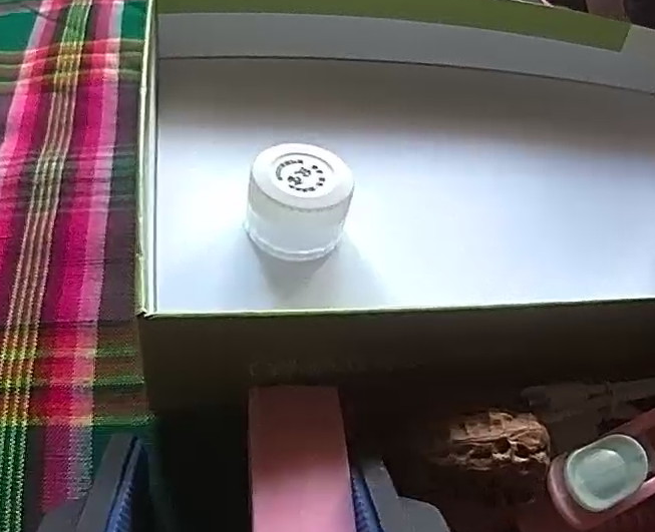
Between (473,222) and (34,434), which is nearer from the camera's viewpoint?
(34,434)

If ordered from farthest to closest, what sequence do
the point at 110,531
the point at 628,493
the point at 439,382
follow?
the point at 439,382 > the point at 628,493 > the point at 110,531

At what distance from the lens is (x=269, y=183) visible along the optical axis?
0.152 meters

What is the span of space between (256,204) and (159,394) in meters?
0.055

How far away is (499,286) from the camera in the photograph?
0.557ft

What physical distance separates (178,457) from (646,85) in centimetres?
26.8

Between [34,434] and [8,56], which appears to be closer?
[34,434]

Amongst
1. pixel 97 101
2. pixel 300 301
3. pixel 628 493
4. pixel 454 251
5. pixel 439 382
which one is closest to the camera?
pixel 628 493

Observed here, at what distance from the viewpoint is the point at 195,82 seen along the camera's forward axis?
20.8cm

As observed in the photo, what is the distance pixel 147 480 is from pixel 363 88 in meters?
0.159

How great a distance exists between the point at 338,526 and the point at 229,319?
0.040 meters

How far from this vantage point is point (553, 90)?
0.247 meters

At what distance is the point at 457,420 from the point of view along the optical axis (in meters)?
0.114

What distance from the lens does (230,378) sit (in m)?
0.120

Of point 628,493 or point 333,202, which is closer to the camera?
point 628,493

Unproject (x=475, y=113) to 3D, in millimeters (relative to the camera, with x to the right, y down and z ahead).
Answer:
(57, -57, 224)

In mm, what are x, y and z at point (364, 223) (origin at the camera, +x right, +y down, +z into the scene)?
(11, -12, 176)

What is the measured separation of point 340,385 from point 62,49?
17.6cm

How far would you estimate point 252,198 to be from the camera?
15.5cm

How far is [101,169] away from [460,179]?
0.113m

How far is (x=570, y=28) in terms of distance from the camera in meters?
0.236

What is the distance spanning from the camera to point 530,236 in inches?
7.29

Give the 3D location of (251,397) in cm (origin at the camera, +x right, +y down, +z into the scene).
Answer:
(-1.5, 2.6, 12.1)
